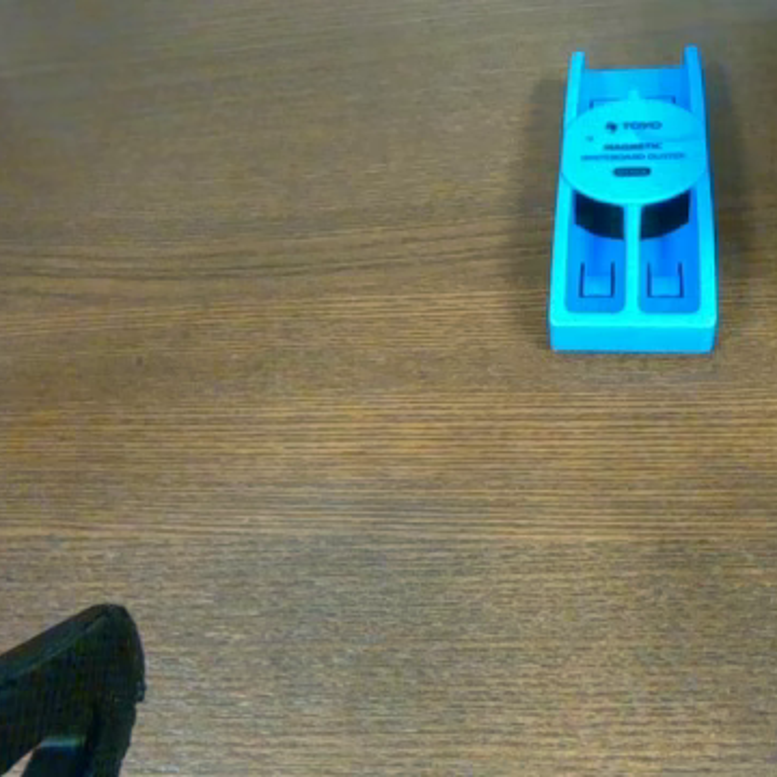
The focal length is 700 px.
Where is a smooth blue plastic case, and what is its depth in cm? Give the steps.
Location: (635, 273)
Edge pixels: (557, 200), (711, 200)
Size in the image = 711 - 557 = 154 px
Real size: about 5.1 cm
Distance = focal length * real size / size in the image = 700 * 5.1 / 154 = 23.2 cm
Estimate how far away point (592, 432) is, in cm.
22.3
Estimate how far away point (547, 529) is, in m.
0.208
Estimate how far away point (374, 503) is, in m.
0.220
